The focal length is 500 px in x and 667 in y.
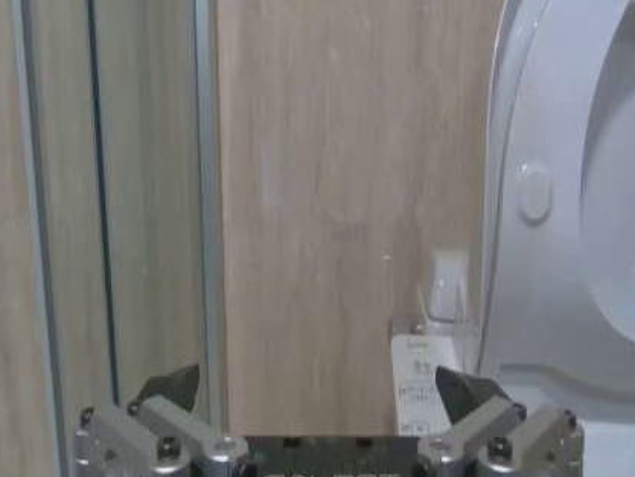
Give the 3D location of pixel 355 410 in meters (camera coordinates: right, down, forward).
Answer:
(0.073, 0.257, 0.996)

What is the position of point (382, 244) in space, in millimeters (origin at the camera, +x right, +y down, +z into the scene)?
(123, 8, 958)

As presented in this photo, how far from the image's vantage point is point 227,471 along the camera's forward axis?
0.14 m

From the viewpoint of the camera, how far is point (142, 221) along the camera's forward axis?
2.494 feet

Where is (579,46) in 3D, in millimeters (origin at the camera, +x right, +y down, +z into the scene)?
(281, -155, 535)

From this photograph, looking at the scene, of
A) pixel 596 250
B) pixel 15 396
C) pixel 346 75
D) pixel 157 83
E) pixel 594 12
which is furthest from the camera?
pixel 15 396

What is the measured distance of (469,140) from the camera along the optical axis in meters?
0.92

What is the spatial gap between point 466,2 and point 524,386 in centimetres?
53.0

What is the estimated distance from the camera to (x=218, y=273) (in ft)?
3.08

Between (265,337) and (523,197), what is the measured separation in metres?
0.58

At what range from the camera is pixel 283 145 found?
0.94m

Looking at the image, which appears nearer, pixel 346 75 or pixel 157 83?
pixel 157 83

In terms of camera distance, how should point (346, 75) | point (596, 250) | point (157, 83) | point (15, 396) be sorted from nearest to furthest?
point (596, 250) < point (157, 83) < point (346, 75) < point (15, 396)

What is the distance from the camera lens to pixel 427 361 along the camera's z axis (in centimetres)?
69.1

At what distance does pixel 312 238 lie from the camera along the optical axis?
0.96 metres

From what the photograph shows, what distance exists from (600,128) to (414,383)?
1.090 feet

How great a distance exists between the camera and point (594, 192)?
61.8 cm

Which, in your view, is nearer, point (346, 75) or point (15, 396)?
point (346, 75)

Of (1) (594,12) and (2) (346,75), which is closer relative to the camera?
(1) (594,12)

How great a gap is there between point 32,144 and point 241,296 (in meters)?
0.54

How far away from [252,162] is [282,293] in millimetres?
200

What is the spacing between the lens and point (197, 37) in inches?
34.83

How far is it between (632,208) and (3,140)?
3.468 ft
